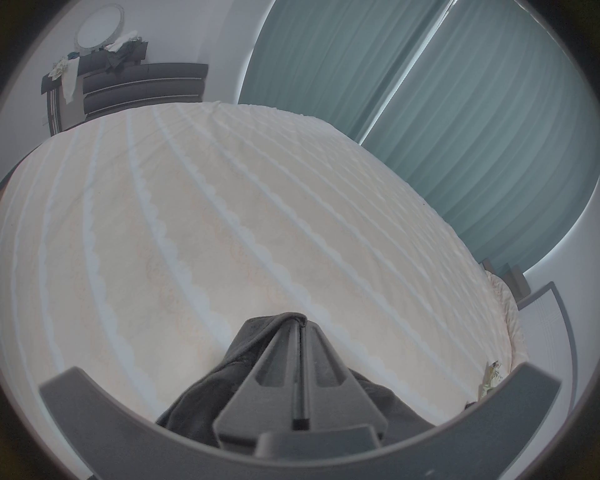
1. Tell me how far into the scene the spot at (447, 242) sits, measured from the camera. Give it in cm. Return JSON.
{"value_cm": 50.5}
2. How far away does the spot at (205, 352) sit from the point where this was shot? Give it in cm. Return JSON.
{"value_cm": 9.6}
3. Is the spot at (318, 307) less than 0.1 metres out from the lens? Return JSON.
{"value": false}
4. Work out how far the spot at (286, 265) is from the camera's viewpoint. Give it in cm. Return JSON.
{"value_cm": 17.3}
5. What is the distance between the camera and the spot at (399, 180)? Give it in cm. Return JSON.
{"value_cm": 72.1}
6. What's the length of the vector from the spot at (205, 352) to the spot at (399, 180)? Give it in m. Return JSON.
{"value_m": 0.938}
